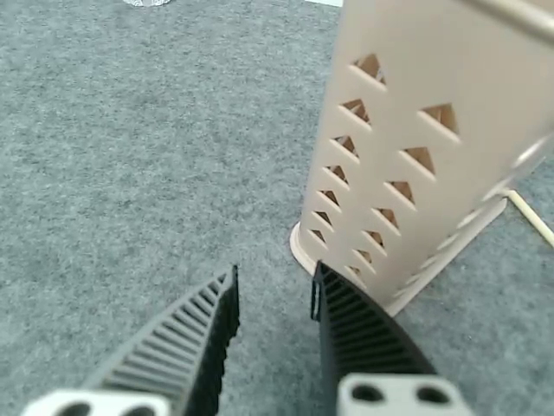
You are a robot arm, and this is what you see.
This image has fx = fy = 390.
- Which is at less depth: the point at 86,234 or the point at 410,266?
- the point at 410,266
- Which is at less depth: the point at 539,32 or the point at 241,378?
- the point at 539,32
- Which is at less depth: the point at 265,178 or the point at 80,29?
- the point at 265,178
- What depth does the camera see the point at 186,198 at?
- around 20.8 cm
